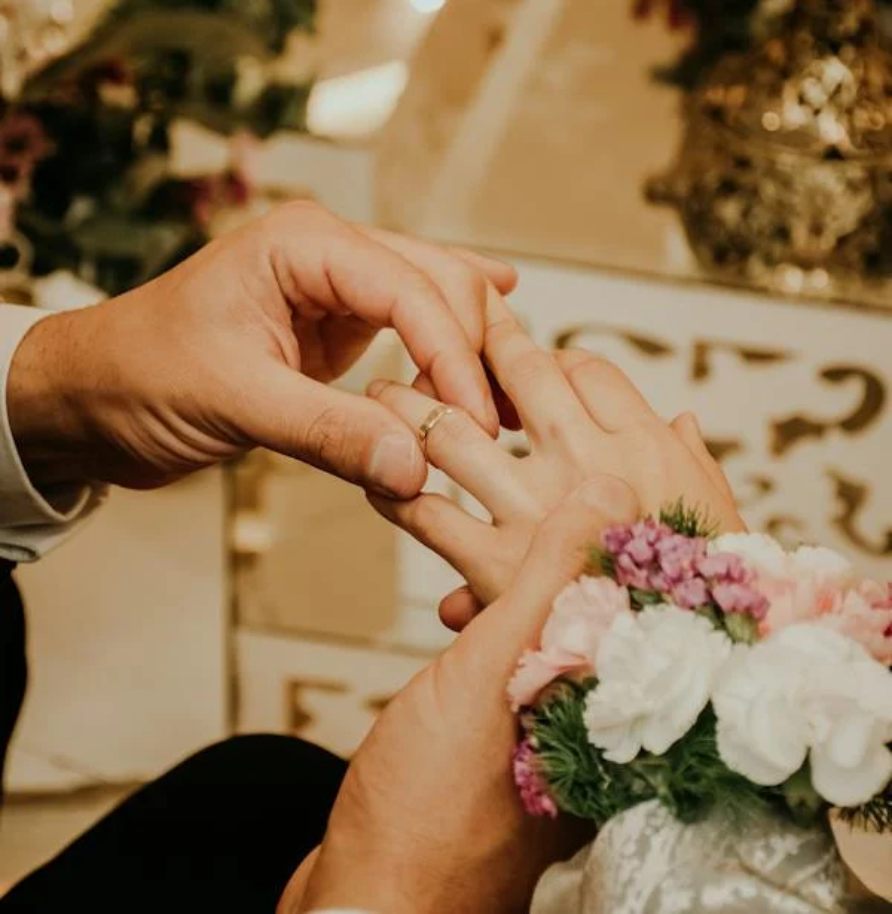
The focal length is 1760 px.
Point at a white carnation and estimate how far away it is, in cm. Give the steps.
Location: (651, 681)
Edges: (604, 755), (696, 614)
Size in pixels = √((696 - 604)² + (755 - 614)²) = 168 px
Real size ≈ 5.3 cm
Depth = focal length × real size / size in pixels = 1760 × 5.3 / 168 = 55.5 cm
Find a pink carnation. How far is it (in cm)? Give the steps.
Location: (568, 638)
Edges: (512, 706), (614, 583)
Size in pixels = √((614 - 512)² + (706 - 583)²) = 160 px
Real size ≈ 5.3 cm
Depth = focal length × real size / size in pixels = 1760 × 5.3 / 160 = 58.3 cm
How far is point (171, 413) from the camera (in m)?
0.73
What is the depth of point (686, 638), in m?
0.56
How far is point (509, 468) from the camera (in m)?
0.72
